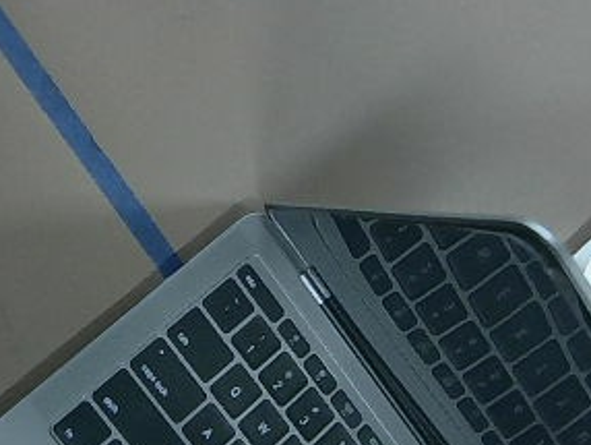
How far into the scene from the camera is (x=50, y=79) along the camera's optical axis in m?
0.367

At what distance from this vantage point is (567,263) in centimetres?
20.1

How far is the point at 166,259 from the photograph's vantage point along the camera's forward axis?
38.2 centimetres

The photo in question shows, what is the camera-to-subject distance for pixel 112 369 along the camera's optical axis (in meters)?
0.366

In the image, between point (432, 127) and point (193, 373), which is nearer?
point (193, 373)

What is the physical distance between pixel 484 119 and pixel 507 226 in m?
0.247

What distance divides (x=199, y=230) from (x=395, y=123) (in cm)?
10.4

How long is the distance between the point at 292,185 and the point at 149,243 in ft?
0.221

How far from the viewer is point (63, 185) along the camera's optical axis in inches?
14.44

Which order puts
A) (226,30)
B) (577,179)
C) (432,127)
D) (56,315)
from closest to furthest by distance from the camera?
(56,315) < (226,30) < (432,127) < (577,179)

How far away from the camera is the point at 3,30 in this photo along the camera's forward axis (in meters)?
0.361

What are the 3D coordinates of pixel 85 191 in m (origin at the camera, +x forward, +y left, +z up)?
(0.371, 0.082, 0.012)

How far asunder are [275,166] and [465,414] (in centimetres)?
13.4

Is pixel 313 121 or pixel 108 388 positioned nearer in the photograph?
pixel 108 388

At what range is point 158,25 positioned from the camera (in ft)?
1.269

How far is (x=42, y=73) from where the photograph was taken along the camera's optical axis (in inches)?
14.41

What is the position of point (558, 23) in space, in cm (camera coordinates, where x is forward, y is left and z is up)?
(46.9, -12.5, 9.5)

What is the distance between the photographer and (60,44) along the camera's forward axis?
1.213 feet

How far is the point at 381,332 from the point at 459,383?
41mm

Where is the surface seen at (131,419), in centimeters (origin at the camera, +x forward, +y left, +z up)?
(36.7, 6.3, -7.6)

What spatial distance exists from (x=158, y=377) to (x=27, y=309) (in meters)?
0.057

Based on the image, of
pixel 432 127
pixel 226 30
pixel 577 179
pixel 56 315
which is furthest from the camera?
pixel 577 179

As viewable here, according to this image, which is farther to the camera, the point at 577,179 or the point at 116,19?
the point at 577,179
